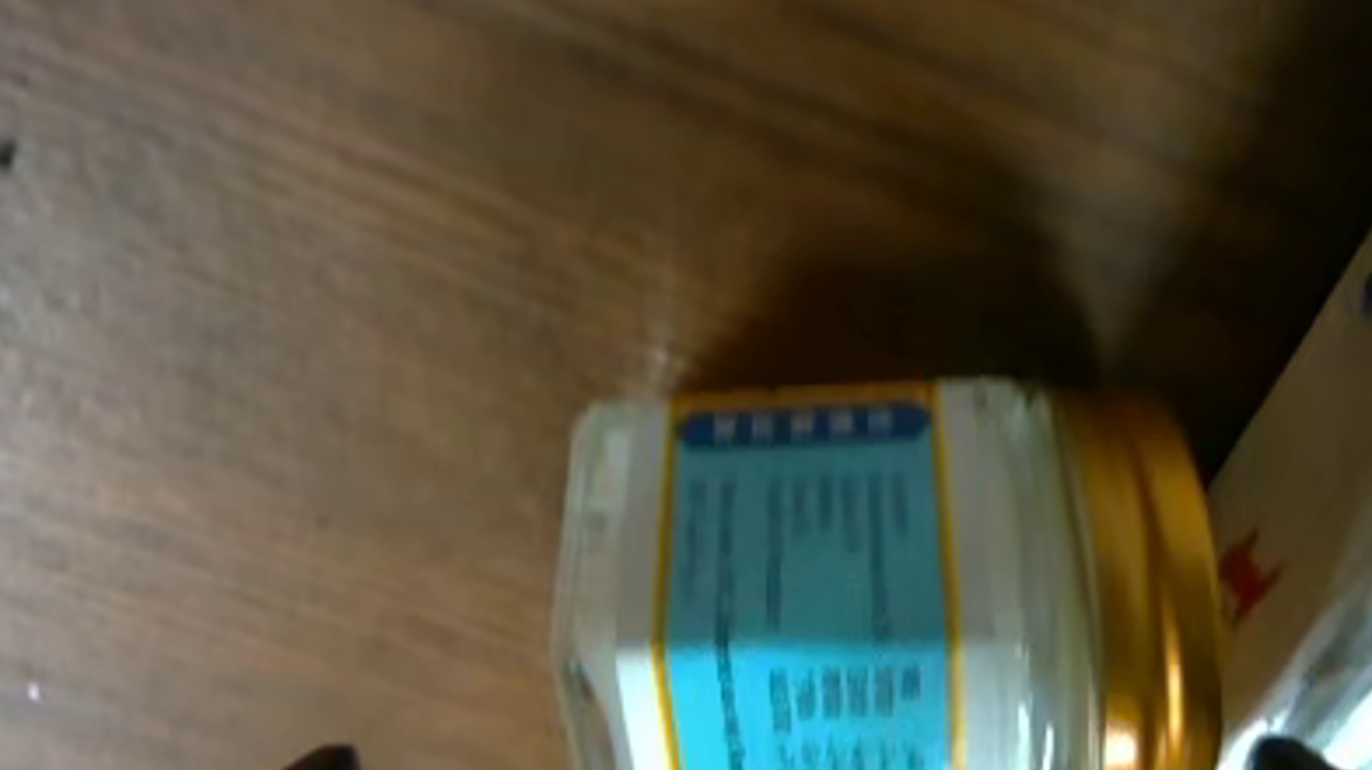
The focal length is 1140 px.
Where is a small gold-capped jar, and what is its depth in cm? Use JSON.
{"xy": [894, 624], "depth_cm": 8.2}
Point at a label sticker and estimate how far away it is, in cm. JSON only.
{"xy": [806, 579], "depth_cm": 8.3}
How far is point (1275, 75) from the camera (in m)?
0.105
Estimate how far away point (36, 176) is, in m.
0.109
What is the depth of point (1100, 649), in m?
0.086
